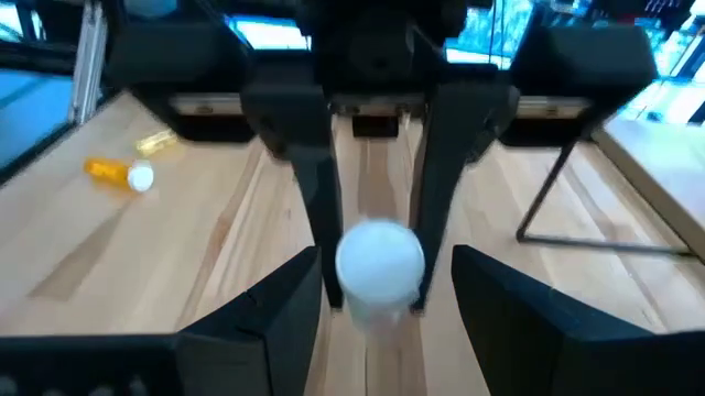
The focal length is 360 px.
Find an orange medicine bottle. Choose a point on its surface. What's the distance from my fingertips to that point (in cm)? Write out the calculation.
Where the fingertips would meet: pixel (394, 260), depth ≈ 10.9 cm
Orange medicine bottle: pixel (130, 176), depth ≈ 35.3 cm
Forward = object depth - fingertip depth = 35.3 - 10.9 = 24.4 cm
Right of the fingertips ≈ -23.9 cm
Down from the fingertips ≈ -4.1 cm
Straight-line distance = √(forward² + right² + down²) = √(24.4² + (-23.9)² + (-4.1)²) = 34.4 cm
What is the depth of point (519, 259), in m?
0.357
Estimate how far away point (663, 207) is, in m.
0.210
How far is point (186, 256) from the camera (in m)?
0.311
